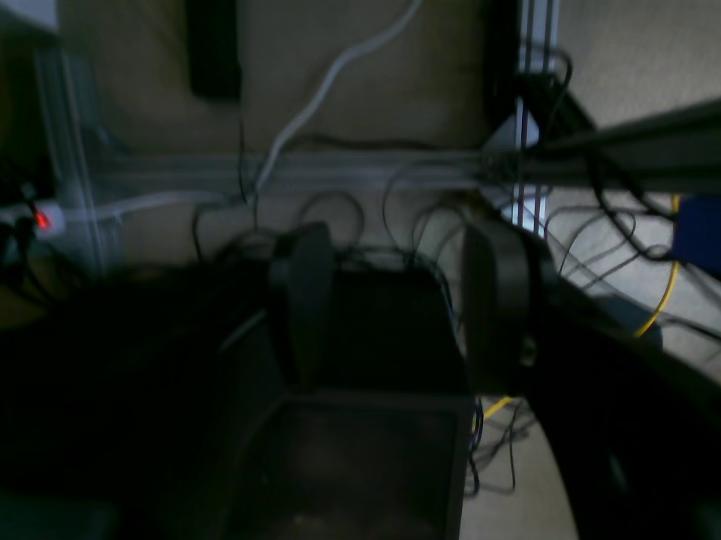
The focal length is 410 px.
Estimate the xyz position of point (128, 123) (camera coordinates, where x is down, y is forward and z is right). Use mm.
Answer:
(-227, 675, -355)

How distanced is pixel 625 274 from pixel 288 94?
2.098 feet

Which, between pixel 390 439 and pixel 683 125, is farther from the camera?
pixel 390 439

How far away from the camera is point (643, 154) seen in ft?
0.973

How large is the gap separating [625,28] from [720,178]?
57.1 cm

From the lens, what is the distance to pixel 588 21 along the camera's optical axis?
62.8cm

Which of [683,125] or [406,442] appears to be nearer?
[683,125]

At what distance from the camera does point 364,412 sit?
0.352 meters

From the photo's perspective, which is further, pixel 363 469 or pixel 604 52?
pixel 604 52

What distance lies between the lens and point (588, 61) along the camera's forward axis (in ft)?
2.095

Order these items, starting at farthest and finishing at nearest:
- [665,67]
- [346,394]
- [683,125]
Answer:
[665,67] → [346,394] → [683,125]

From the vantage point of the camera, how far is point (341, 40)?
2.036ft

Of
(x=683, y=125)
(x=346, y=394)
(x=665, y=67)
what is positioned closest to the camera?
(x=683, y=125)

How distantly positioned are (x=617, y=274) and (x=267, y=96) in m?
0.655

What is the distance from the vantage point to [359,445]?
35.9 cm

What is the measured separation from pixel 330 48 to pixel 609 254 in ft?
1.862

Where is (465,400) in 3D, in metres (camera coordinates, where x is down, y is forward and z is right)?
(0.110, 0.334, 0.089)

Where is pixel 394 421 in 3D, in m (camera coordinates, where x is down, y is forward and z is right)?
(0.132, 0.351, 0.030)

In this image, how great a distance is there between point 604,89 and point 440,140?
302 millimetres

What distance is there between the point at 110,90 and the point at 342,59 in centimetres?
35.8

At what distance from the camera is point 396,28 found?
605 millimetres

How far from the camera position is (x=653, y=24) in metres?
0.613

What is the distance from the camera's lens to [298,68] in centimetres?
63.7
